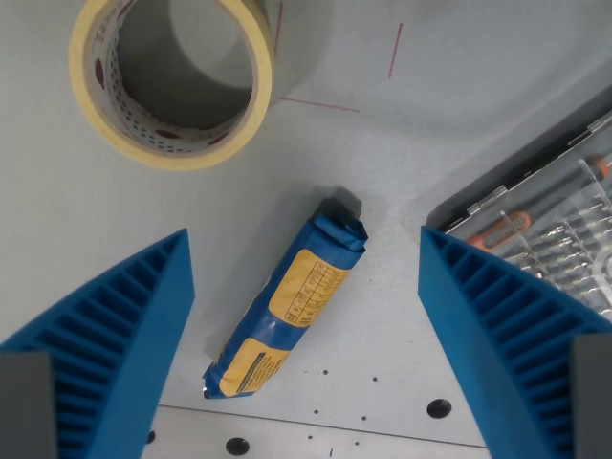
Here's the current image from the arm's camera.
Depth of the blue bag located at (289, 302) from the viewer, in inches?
13.8 inches.
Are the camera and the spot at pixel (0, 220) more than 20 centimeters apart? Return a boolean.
True
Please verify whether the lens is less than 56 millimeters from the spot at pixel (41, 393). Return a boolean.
False
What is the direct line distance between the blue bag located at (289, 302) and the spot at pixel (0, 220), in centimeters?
18.3 centimeters.
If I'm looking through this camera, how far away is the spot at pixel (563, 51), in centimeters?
31.5 centimeters.
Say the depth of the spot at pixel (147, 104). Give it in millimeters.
327 millimeters.
